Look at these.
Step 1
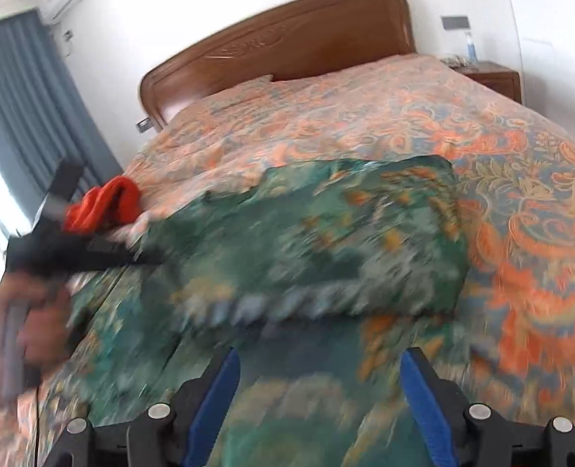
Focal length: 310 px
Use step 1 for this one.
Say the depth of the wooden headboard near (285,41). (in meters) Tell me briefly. Estimated at 1.521 meters.
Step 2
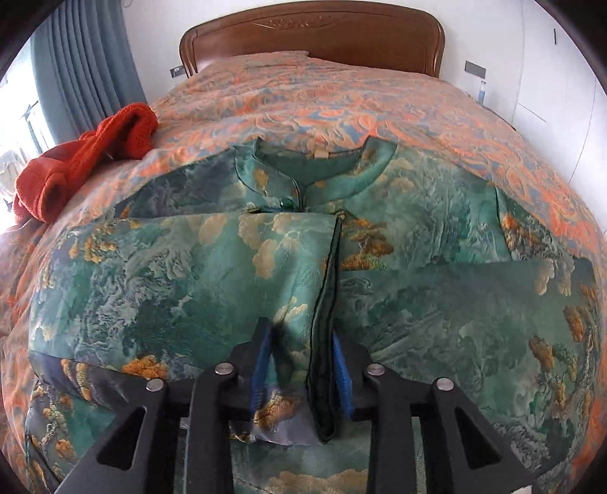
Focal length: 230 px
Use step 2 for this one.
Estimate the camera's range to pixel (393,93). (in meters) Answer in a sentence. I'd say 0.529 meters.
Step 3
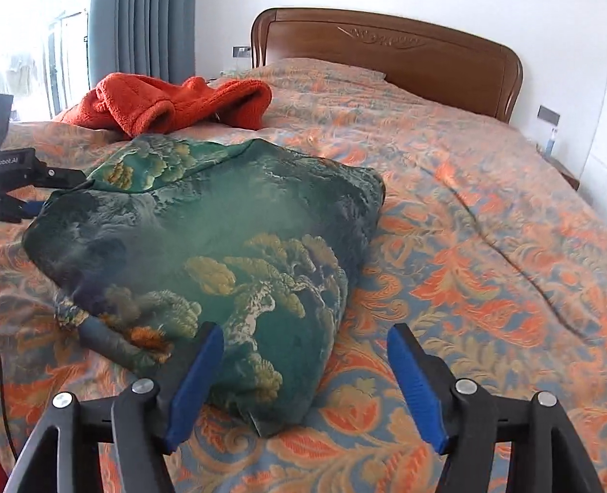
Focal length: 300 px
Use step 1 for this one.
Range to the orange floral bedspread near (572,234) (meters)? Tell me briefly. Depth: 0.197 meters.
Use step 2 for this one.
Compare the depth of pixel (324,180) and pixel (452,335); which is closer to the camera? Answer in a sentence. That would be pixel (452,335).
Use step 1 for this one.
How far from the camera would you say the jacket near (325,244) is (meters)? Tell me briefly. About 0.275 meters from the camera.
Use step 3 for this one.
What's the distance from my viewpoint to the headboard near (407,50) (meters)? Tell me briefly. Somewhere near 1.378 meters.
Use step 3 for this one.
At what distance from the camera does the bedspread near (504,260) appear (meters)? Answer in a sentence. It's roughly 0.352 meters from the lens.
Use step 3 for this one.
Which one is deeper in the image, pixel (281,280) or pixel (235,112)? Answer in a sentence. I think pixel (235,112).
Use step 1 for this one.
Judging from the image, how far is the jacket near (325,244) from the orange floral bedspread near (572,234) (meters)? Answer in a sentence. I get 0.251 meters.
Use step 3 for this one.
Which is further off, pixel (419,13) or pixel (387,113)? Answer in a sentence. That would be pixel (419,13).
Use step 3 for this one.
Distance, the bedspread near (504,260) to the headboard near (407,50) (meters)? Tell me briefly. Just about 1.568 meters.
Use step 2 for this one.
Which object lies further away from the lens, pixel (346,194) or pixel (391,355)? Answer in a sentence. Pixel (346,194) is more distant.
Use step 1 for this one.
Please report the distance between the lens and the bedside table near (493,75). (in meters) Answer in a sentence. Its depth is about 1.202 meters.
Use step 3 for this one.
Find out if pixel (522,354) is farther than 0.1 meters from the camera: yes
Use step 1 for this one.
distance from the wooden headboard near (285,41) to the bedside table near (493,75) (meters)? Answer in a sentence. My estimate is 1.167 meters.
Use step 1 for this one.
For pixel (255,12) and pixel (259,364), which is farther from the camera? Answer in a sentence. I think pixel (255,12).
